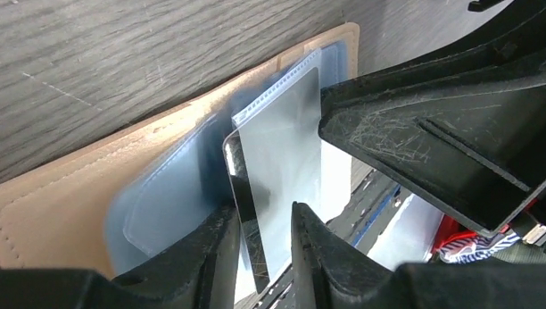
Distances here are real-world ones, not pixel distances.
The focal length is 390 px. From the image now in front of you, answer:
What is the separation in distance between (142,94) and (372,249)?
31.8 cm

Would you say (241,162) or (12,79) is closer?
(12,79)

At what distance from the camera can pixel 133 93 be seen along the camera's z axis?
0.324ft

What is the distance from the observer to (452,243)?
2.571ft

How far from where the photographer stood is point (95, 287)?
0.114ft

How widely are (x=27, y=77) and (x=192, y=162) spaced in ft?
0.183

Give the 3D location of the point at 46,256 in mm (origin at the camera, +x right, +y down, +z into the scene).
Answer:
(-56, 25, 94)

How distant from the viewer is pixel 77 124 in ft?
0.293

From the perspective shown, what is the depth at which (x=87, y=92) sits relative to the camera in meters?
0.089

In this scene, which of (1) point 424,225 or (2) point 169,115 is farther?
(1) point 424,225

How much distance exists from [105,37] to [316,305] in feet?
0.240

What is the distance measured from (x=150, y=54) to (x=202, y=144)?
0.036 m

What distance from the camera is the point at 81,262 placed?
0.339 ft

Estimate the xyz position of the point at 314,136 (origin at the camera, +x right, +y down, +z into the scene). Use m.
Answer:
(0.019, -0.008, 0.173)

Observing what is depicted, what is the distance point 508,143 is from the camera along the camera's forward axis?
0.146m

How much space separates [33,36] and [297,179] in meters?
0.118

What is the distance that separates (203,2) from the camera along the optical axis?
0.106 metres

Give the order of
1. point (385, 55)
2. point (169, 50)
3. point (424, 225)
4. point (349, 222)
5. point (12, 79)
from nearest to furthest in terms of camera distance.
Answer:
point (12, 79), point (169, 50), point (385, 55), point (349, 222), point (424, 225)

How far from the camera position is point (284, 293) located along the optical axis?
9.27 inches

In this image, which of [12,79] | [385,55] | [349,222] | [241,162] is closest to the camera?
[12,79]

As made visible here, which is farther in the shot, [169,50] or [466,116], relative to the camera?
[466,116]

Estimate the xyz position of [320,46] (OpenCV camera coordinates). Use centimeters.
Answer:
(2.0, -4.5, 16.2)
